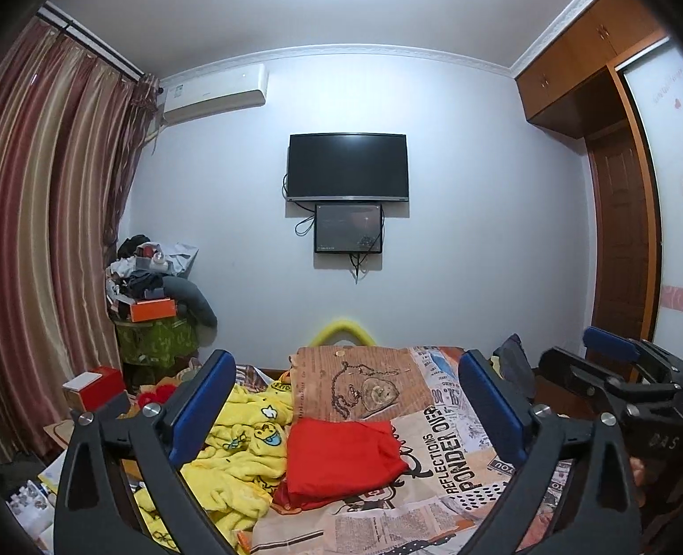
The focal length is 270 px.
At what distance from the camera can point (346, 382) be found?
76.0 cm

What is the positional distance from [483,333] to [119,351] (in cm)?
234.1

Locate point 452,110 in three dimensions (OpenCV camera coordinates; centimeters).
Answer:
(75.7, -114.9, 150.2)

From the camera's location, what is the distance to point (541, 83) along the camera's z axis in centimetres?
114.2

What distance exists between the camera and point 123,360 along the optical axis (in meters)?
1.209

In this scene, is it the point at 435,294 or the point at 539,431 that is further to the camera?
the point at 435,294

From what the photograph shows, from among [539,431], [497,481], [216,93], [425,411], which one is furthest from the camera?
[216,93]

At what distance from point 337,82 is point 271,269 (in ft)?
4.326

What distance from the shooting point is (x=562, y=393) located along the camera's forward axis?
1.323m

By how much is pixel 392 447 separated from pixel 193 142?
6.610 feet

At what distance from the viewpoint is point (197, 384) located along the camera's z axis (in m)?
0.096

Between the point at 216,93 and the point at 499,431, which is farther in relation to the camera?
the point at 216,93

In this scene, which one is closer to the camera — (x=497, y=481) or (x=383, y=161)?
(x=497, y=481)

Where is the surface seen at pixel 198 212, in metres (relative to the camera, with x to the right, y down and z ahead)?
(-0.936, -0.424, 1.571)

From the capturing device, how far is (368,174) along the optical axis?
147.8 cm

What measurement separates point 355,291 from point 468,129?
4.417 ft

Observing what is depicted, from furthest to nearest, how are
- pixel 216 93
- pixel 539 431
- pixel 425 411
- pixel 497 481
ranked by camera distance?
1. pixel 216 93
2. pixel 425 411
3. pixel 497 481
4. pixel 539 431

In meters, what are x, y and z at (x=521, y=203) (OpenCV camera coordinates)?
(1.255, -0.518, 1.551)

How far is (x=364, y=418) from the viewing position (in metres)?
0.692

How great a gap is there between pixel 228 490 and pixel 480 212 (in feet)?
5.989

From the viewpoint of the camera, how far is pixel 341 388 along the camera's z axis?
73.8 centimetres

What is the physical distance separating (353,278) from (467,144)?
1.177 m

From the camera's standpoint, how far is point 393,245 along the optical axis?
1.586 meters
